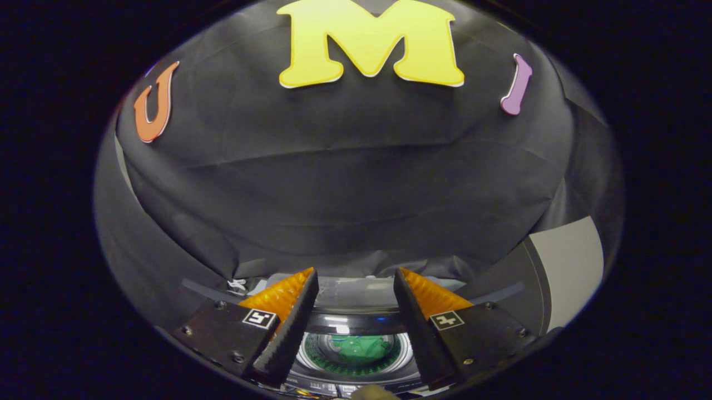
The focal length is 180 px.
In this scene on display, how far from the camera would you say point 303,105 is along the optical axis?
0.298 m

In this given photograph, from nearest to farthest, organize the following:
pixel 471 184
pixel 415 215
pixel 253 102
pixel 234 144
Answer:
1. pixel 253 102
2. pixel 234 144
3. pixel 471 184
4. pixel 415 215

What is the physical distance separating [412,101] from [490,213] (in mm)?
601

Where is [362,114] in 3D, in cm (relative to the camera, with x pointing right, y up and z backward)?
(0.4, 20.6, -32.9)

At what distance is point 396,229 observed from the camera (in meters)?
0.661

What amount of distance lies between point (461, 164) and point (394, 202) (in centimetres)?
24.6

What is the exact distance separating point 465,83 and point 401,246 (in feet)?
2.430

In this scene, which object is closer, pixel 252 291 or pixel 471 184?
pixel 471 184

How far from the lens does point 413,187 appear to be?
499 millimetres

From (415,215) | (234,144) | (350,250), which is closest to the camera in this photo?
(234,144)

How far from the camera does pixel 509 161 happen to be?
43.6 cm

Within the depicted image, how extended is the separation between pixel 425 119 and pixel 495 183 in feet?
1.303

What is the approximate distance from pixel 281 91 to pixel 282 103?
0.106 feet

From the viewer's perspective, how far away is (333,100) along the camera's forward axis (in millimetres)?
298

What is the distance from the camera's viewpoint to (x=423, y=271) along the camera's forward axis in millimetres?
908

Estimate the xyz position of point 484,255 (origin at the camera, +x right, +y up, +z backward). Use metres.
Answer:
(0.670, -0.335, -0.762)

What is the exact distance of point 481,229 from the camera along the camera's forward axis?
66.6cm

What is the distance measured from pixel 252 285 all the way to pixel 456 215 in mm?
1185

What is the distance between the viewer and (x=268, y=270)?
87.0 centimetres

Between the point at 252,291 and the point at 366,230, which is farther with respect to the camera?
the point at 252,291

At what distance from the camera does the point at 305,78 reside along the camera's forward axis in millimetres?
249

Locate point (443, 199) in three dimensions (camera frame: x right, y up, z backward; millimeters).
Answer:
(270, 10, -549)

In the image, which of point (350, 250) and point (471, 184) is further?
point (350, 250)
